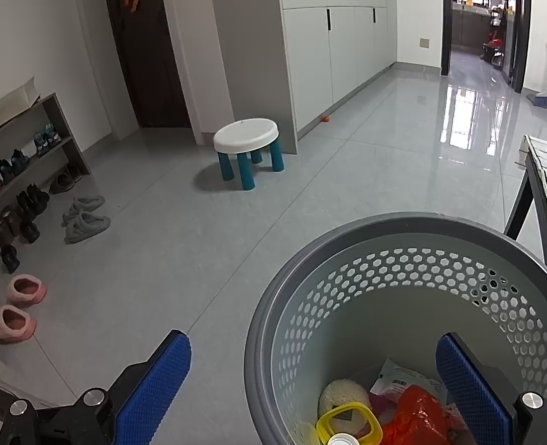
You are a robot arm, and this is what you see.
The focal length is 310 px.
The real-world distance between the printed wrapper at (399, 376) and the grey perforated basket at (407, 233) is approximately 21.7 cm.
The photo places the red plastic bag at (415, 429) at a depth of 23.6 cm.
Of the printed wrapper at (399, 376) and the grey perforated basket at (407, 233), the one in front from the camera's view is the grey perforated basket.
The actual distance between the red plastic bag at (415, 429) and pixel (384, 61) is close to 270.8 cm.
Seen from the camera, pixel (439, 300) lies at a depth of 29.8 cm.
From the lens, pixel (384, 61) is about 227.3 cm away.
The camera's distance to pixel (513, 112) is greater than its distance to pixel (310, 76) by 35.0 cm.
